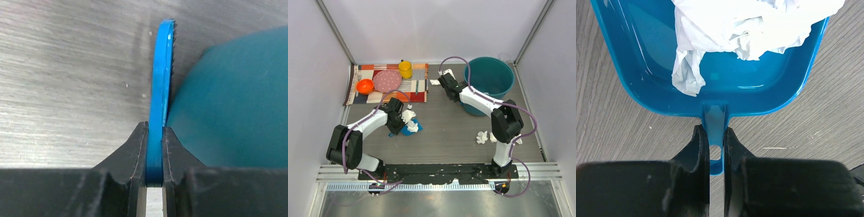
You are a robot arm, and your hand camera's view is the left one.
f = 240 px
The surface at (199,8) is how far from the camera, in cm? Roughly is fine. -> About 25 centimeters.
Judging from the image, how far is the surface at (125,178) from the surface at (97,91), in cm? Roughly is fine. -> About 17 centimeters.
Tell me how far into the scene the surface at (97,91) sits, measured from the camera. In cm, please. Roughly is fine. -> About 23 centimeters.
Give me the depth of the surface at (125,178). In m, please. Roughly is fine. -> About 0.07 meters.
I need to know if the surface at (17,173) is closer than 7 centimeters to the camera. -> Yes.
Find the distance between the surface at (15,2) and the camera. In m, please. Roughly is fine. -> About 0.20 meters.
